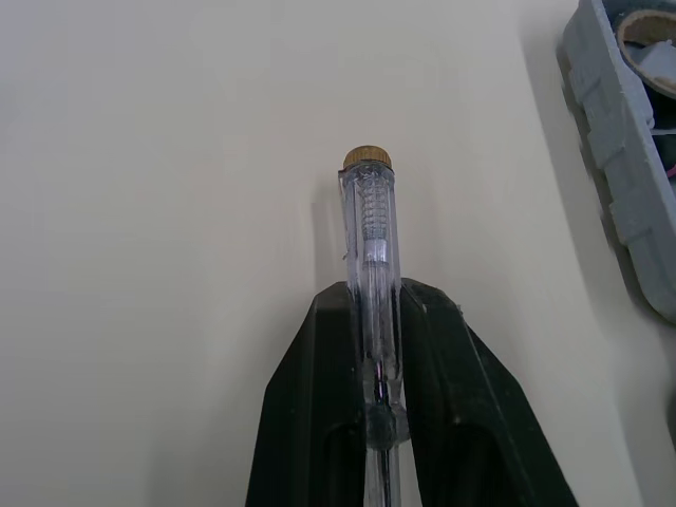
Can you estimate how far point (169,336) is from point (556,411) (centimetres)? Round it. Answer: 10
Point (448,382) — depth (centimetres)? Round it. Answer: 6
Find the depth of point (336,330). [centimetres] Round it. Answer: 7
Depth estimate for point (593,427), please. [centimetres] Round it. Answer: 10
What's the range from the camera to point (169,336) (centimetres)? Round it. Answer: 10
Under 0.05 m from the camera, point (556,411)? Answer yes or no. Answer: No
